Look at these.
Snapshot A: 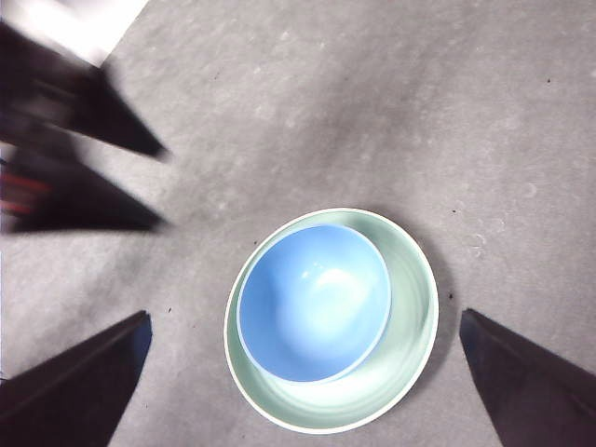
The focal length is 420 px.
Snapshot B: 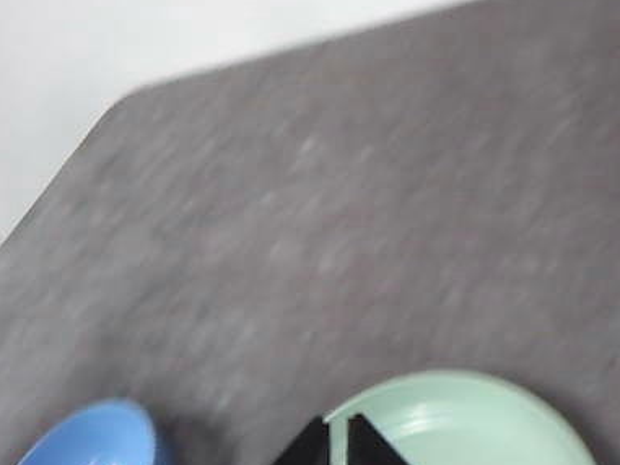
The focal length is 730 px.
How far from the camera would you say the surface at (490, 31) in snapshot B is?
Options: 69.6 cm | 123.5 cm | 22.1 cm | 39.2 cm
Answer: 69.6 cm
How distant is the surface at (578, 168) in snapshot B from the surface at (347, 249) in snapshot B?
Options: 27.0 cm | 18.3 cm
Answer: 18.3 cm
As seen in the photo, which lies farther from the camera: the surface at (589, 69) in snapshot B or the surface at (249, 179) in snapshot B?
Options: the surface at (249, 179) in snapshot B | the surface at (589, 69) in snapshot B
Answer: the surface at (249, 179) in snapshot B
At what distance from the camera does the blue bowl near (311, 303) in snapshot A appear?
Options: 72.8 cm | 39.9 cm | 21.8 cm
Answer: 39.9 cm
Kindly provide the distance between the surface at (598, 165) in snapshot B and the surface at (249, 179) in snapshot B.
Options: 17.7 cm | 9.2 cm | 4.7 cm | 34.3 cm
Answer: 34.3 cm
